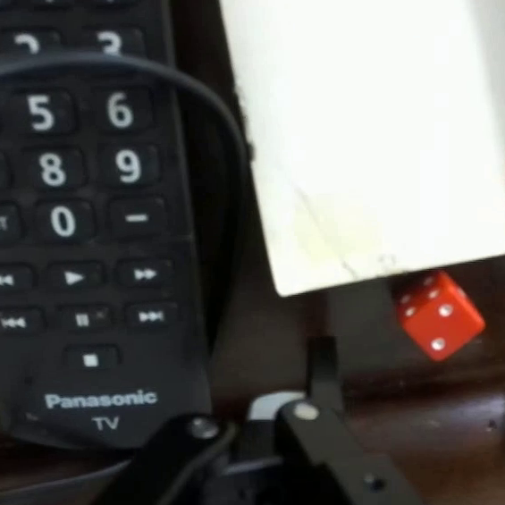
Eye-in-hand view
the small red die measured width - 0.7 inches
viewer distance to the remote - 5.4 inches
straight-line distance the remote at (73, 248) to the book at (395, 149) - 2.9 inches
measured depth of the small red die - 6.4 inches
